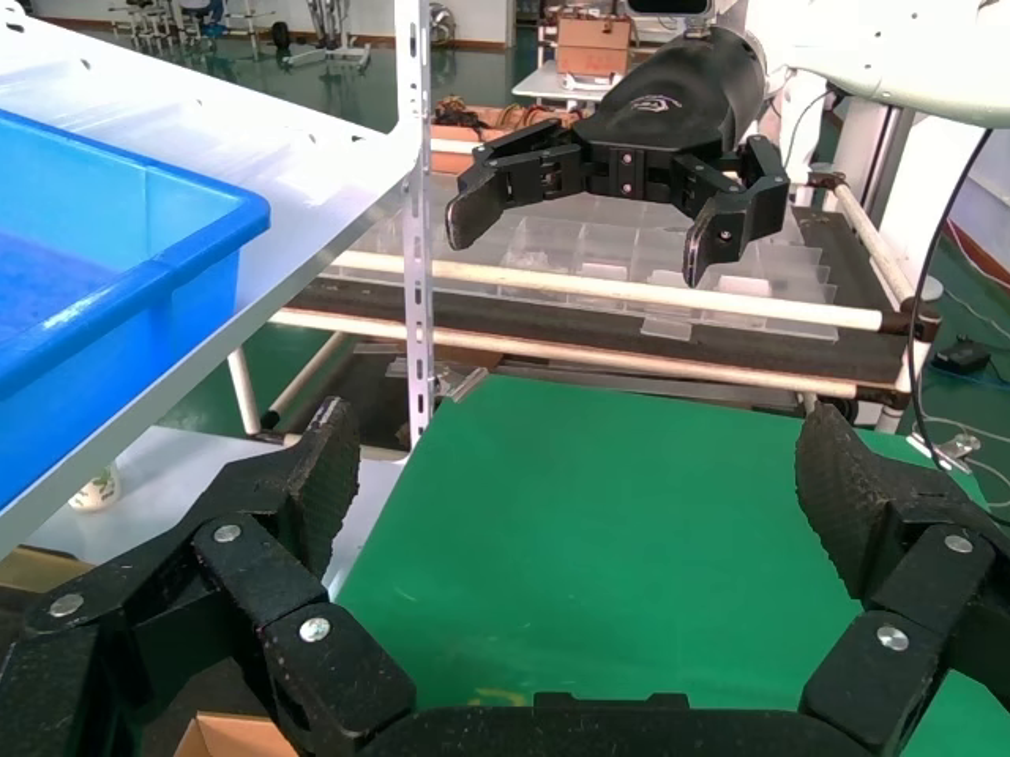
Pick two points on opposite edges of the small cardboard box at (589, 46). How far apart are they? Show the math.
Actual span: about 34.6 cm
Edges: (557, 46), (628, 48)
Span in pixels = sqrt((628 - 557)^2 + (48 - 46)^2) = 71 px
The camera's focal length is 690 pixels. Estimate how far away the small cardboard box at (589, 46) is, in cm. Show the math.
Distance from the camera = focal length * actual span / span in pixels = 690 * 34.6 / 71 = 336.3 cm
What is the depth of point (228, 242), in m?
0.32
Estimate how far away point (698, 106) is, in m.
0.33
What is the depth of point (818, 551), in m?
0.64
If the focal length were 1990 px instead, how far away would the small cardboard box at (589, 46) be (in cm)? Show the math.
Distance from the camera = focal length * actual span / span in pixels = 1990 * 34.6 / 71 = 969.8 cm
